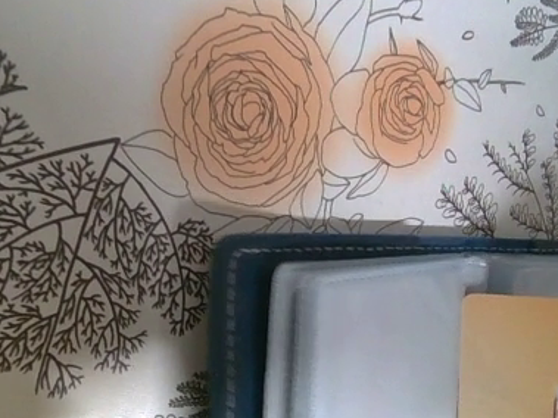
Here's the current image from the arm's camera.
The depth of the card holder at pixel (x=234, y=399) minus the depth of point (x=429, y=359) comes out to -25 millimetres.
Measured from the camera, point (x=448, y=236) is 154 millimetres away.
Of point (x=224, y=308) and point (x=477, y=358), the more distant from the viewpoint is point (x=477, y=358).
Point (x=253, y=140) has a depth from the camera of 119 millimetres.
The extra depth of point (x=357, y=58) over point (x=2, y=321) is 39 millimetres.
